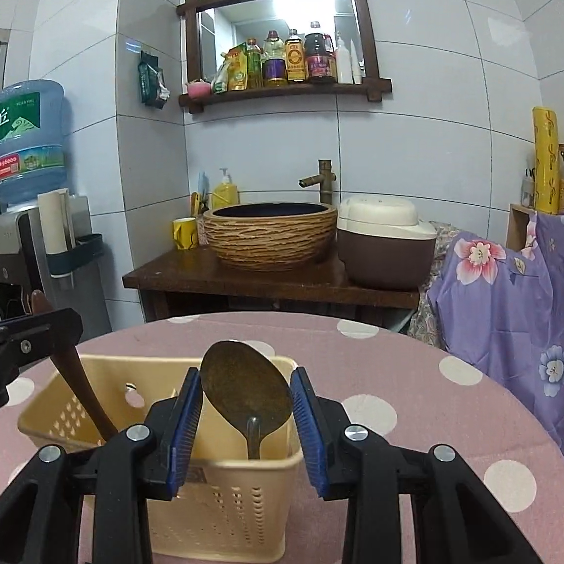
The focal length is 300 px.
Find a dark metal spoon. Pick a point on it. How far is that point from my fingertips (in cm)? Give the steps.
Where the fingertips would meet: pixel (249, 382), depth ~ 12.9 cm
Dark metal spoon: pixel (246, 388), depth ~ 11.7 cm
Forward = object depth - fingertip depth = 11.7 - 12.9 = -1.2 cm
Right of the fingertips ~ -0.1 cm
Down from the fingertips ~ -0.1 cm
Straight-line distance = sqrt(forward**2 + right**2 + down**2) = sqrt((-1.2)**2 + (-0.1)**2 + (-0.1)**2) = 1.2 cm
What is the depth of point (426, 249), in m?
0.548
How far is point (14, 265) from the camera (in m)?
0.672
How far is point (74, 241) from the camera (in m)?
0.719
